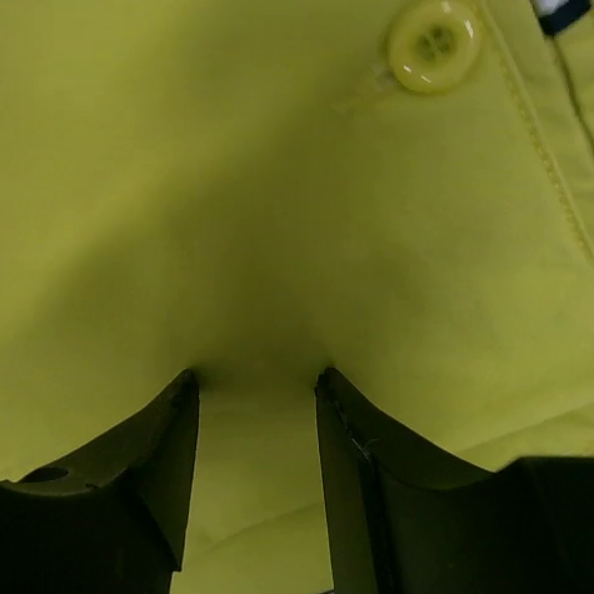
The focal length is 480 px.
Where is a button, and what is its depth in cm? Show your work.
Pixel: (433, 44)
Endpoints: (383, 46), (479, 46)
Size in the image = 479 - 383 = 96 px
Real size ≈ 2.3 cm
Depth = focal length · real size / size in the image = 480 · 2.3 / 96 = 11.5 cm
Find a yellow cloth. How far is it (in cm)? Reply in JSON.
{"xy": [113, 196], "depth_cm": 13.5}
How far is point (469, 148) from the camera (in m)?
0.13
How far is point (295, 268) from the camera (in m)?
0.14
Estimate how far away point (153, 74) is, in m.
0.12
